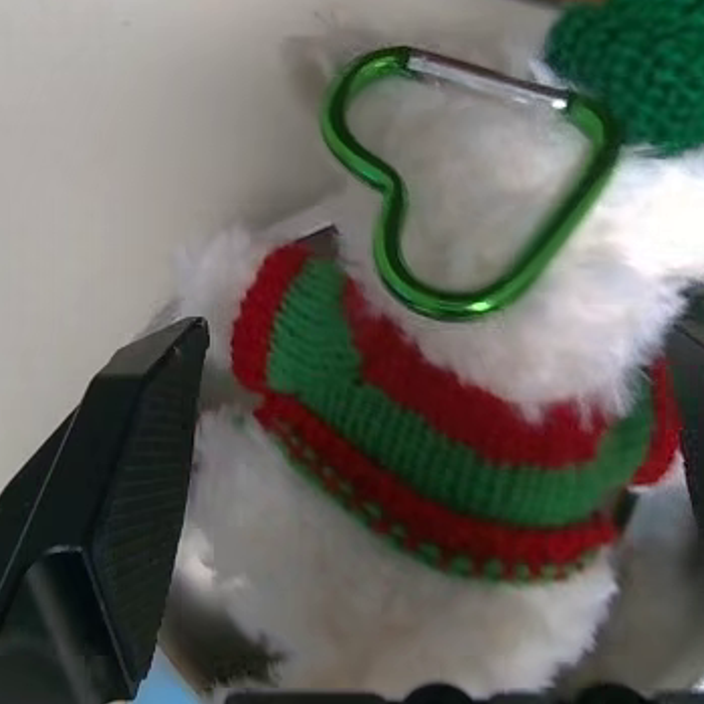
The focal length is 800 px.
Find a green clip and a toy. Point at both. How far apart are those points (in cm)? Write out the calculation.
Green clip: pixel (386, 63), depth ≈ 12.1 cm
Toy: pixel (422, 460), depth ≈ 11.7 cm
Difference in the image plane ≈ 6.0 cm
Depth difference = 12.1 - 11.7 = 0.4 cm
Distance = sqrt(difference in the image plane^2 + depth difference^2) = sqrt(6.0^2 + 0.4^2) = 6.0 cm
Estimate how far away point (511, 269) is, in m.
0.102
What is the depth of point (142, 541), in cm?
8.0
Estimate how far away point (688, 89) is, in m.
0.097
